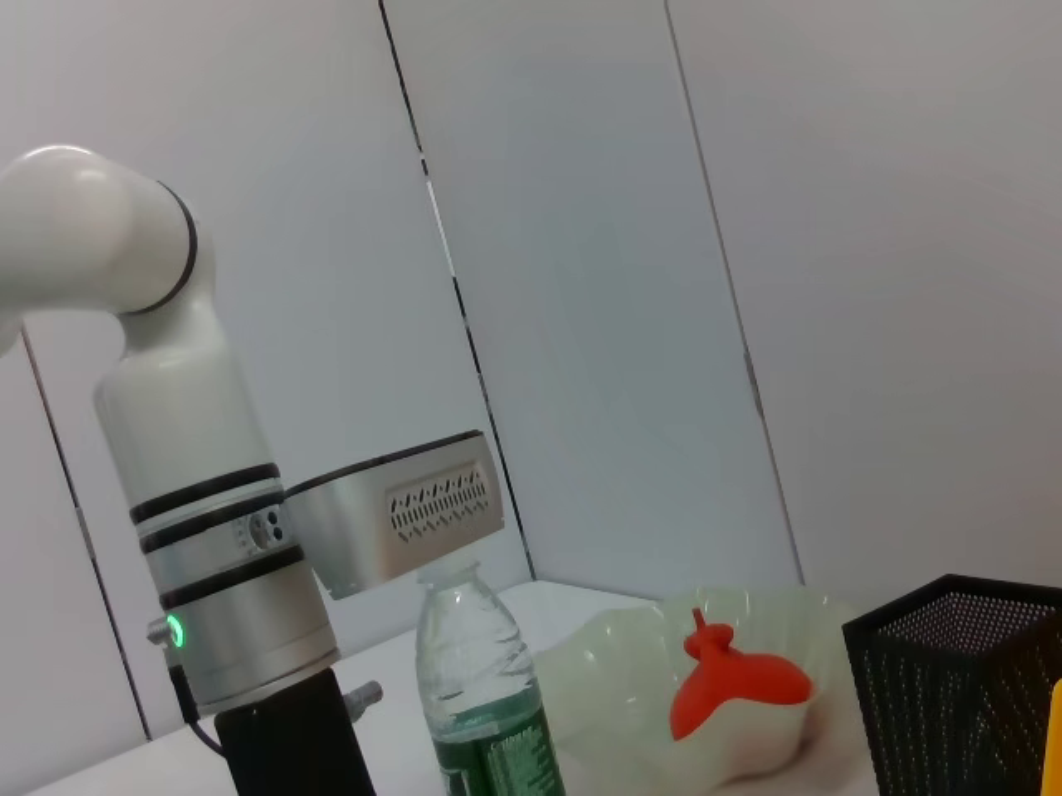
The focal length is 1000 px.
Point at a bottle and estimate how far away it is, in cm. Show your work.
Position in the image: (482, 698)
Endpoints: (421, 704), (534, 676)
Span in the image = sqrt((534 - 421)^2 + (704 - 676)^2) = 116 px
Real span: about 6.0 cm
Distance from the camera = focal length * real span / span in the image = 1000 * 6.0 / 116 = 51.7 cm
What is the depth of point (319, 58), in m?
0.997
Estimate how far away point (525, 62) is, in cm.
85.5
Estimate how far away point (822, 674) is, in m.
0.610
